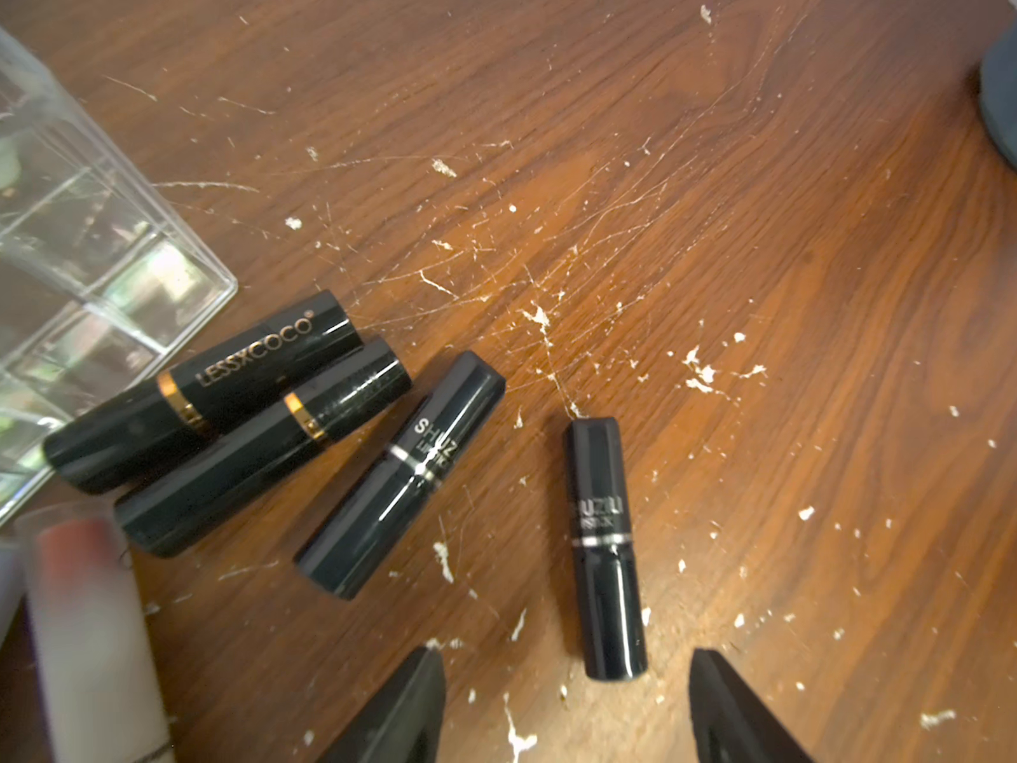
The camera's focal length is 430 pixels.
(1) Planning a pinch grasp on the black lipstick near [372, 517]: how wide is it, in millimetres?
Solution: 17 millimetres
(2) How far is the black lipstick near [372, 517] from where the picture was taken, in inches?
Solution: 4.8 inches
